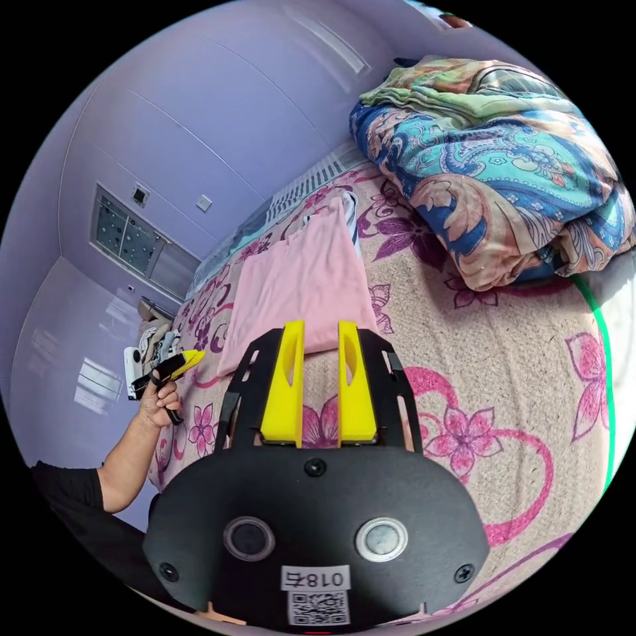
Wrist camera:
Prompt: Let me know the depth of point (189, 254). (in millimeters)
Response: 1349

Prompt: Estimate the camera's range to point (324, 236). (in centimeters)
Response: 34.0

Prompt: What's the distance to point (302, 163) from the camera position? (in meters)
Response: 0.847

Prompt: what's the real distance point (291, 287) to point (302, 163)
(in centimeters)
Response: 100.4

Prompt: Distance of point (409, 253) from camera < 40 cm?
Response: yes

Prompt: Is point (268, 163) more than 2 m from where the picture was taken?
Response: no

